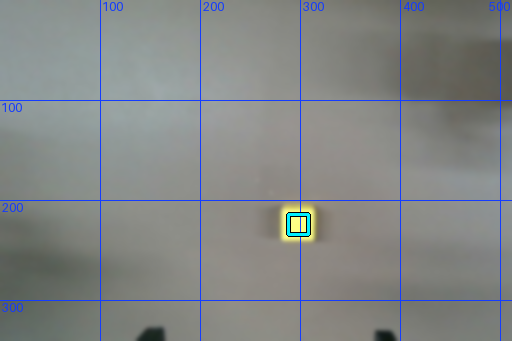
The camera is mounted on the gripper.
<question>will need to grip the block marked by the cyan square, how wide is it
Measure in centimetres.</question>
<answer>4.9 centimetres</answer>
